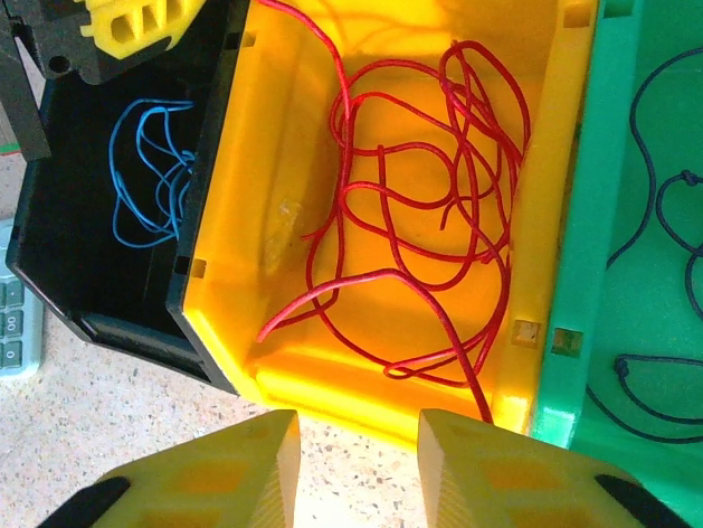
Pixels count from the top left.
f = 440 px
| viewer distance to the yellow bin @ column 328, row 382 | 0.173 metres |
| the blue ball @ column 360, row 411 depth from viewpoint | no blue ball in view |
